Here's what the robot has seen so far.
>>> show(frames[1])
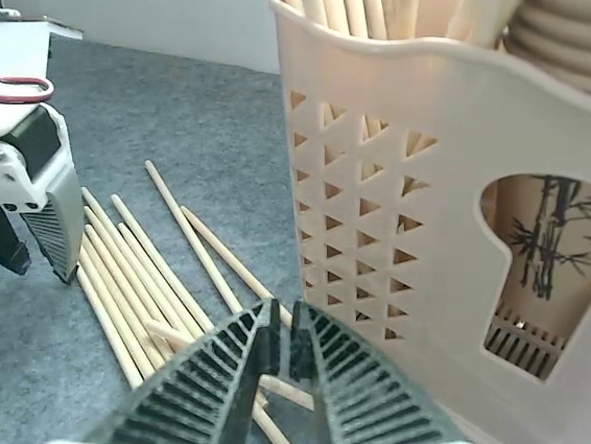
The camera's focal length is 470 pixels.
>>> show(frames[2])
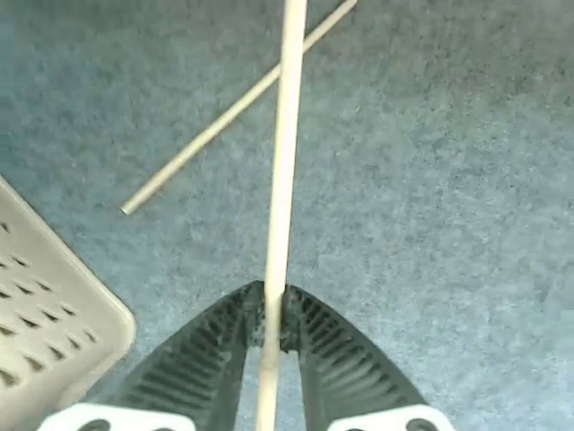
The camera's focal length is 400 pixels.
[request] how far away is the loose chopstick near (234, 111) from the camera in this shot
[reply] Somewhere near 24.8 cm.
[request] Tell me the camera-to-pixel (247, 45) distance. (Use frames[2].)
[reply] Maybe 25.4 cm.
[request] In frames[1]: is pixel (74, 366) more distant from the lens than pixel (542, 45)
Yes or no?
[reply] yes
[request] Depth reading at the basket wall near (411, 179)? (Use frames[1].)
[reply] 14.5 cm.
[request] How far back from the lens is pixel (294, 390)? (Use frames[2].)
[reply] Maybe 24.3 cm.
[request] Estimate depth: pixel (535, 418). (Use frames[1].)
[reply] The depth is 16.4 cm.
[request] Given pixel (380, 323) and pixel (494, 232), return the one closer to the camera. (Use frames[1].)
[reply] Pixel (494, 232) is nearer.
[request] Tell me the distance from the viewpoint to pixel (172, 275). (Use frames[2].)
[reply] The camera is 24.2 cm from pixel (172, 275).
